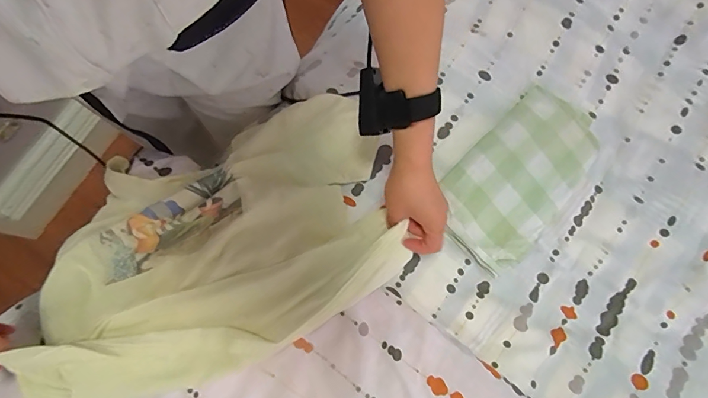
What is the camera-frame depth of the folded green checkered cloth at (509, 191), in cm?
55.5
